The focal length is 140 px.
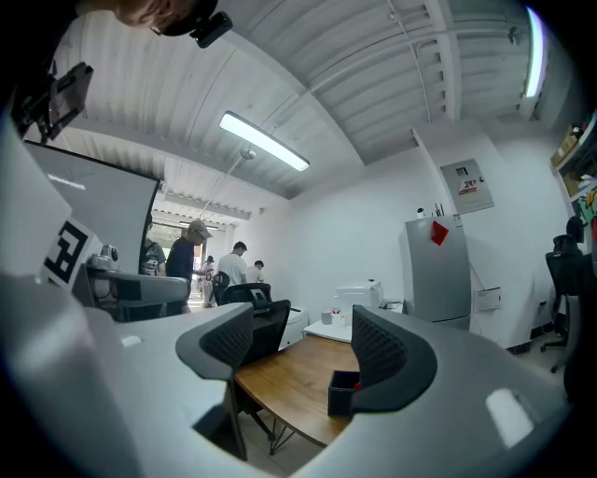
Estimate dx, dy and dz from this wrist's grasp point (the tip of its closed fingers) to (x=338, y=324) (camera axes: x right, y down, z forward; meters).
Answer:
(0.257, 0.554, 0.753)

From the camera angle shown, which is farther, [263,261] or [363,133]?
[263,261]

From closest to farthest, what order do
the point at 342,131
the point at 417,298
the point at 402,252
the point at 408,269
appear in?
1. the point at 417,298
2. the point at 408,269
3. the point at 402,252
4. the point at 342,131

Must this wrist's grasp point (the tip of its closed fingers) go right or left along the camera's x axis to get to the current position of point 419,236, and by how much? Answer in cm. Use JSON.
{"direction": "right", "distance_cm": 93.9}

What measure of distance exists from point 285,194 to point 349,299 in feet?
8.119

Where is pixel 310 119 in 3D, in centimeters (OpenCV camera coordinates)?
(10.0, -140.3, 139.8)

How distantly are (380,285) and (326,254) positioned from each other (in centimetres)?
104.9

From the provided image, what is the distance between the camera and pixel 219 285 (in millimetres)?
1334

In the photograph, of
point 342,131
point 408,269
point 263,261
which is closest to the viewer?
point 408,269

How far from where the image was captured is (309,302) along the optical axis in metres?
2.231

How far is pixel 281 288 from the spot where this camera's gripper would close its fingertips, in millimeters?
2859

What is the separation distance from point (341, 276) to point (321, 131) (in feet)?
6.578

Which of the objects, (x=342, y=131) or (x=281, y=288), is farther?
(x=281, y=288)

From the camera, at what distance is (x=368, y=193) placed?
1.835m

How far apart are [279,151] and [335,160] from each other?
106.8 cm

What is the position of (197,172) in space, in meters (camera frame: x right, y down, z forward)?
(-1.913, -1.171, 2.100)

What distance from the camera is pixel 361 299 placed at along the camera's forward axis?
0.981 meters

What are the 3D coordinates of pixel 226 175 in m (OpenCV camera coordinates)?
(-1.216, -0.969, 2.007)

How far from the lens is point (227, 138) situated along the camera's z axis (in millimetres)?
1560

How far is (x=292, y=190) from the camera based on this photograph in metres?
2.958

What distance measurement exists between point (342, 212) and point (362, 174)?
0.666m

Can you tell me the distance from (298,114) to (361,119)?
2.540 ft

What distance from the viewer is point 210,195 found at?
9.598 ft

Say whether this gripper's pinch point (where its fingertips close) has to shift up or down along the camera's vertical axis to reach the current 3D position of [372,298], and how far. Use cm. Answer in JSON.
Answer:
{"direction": "down", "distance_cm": 42.3}

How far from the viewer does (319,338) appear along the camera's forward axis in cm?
76.2

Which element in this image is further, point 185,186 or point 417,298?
point 185,186

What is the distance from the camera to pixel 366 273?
170.5cm
